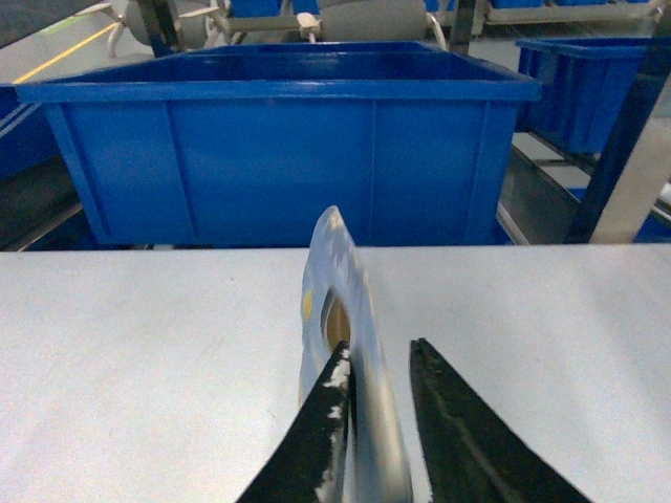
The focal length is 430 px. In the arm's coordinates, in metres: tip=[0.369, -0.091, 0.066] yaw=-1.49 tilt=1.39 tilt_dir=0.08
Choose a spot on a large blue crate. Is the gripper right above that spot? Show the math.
Large blue crate: at (222, 149)
Spot straight below the gripper: (384, 354)
Error right in the image ≈ -0.125 m
Error up in the image ≈ 0.310 m
Image right, in the arm's axes = (cos(yaw), sin(yaw)) = (cos(-1.49), sin(-1.49)) = (0.081, -0.997)
Image up, in the arm's axes = (-sin(yaw), cos(yaw)) = (0.997, 0.081)
Move = error right × image right + error up × image up = -0.125 × (0.081, -0.997) + 0.310 × (0.997, 0.081) = (0.299, 0.150) m
Goal = tip + move = (0.369, -0.091) + (0.299, 0.150) = (0.668, 0.059) m
Length of the move = √(0.299² + 0.150²) = 0.335 m
Lined up (within 0.02 m)? 0.335 ≥ 0.02, so no
